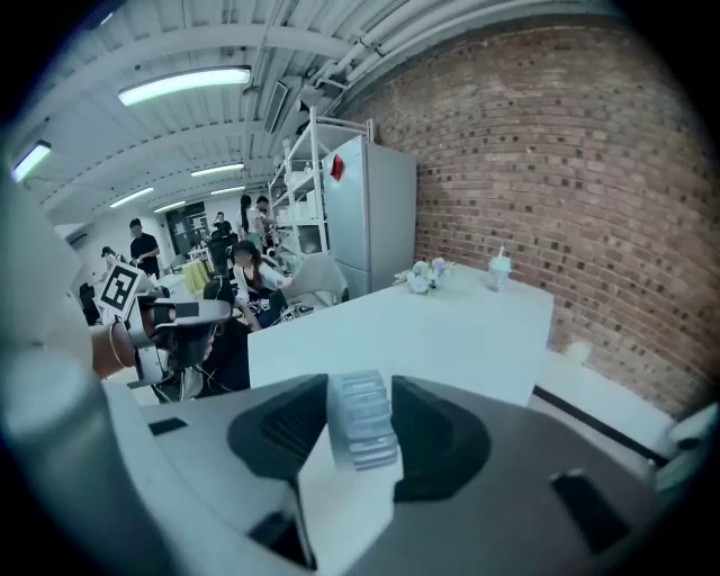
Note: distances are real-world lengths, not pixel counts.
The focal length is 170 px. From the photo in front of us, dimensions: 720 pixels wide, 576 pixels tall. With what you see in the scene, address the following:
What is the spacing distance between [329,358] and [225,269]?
278.7 cm

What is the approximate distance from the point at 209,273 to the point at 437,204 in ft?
10.84

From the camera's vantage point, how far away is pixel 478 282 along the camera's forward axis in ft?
2.48

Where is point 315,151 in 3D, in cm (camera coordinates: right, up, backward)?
(-36.7, 111.8, -111.9)

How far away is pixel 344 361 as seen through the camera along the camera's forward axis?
0.39 m

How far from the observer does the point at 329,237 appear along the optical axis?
58.42 inches

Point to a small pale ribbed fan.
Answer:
(361, 422)

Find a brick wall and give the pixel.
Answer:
[561,168]

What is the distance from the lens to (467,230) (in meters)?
1.03

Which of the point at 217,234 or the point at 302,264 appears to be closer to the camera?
the point at 302,264

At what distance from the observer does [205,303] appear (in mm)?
179

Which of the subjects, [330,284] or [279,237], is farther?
[279,237]

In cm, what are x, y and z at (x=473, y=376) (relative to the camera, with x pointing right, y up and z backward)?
(25.0, -19.3, -31.7)

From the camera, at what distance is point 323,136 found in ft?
4.04

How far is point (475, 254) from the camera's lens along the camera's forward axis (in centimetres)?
104.1

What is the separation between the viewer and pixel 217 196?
367.7 cm

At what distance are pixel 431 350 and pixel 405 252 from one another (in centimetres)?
105.7

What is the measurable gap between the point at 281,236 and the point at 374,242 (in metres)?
2.63

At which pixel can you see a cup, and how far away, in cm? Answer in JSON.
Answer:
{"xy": [500, 268], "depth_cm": 61.4}

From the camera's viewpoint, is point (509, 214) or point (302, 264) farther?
point (302, 264)
